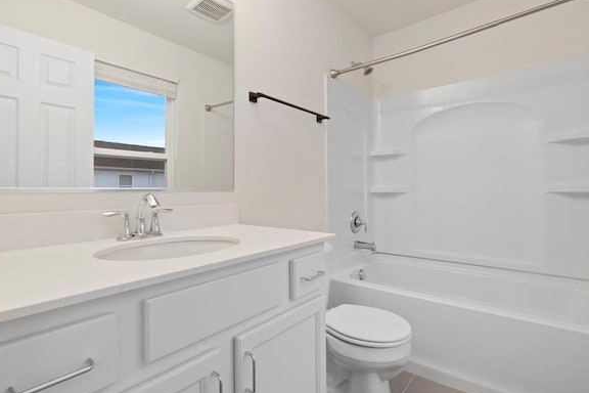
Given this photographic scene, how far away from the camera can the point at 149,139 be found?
3.86 ft

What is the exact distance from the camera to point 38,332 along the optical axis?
1.48ft

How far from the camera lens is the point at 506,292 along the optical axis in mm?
2092

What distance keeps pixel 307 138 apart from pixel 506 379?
1.62 m

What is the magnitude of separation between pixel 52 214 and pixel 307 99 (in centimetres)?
148

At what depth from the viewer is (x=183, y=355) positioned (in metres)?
0.64

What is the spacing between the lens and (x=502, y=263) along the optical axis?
2165mm

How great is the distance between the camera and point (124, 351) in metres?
0.55

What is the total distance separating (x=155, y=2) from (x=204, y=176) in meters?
0.72

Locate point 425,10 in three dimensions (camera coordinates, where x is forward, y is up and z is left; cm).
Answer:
(235, 146, -103)

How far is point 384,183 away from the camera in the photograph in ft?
8.70

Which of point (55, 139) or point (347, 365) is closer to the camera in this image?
point (55, 139)

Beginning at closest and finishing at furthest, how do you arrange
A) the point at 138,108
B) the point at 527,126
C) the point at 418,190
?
the point at 138,108
the point at 527,126
the point at 418,190

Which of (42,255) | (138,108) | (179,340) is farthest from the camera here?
(138,108)

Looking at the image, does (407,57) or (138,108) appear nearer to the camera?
(138,108)

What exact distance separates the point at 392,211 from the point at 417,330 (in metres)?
1.10

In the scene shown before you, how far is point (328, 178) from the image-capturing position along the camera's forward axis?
208cm

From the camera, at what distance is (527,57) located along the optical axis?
83.6 inches

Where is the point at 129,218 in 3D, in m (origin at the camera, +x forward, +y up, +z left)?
(1.06, -0.08, 0.59)

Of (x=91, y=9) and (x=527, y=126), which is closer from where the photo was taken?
(x=91, y=9)

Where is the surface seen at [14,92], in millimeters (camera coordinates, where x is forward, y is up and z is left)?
(833, 298, 802)

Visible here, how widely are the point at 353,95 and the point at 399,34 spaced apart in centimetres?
79

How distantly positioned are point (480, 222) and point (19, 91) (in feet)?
8.66
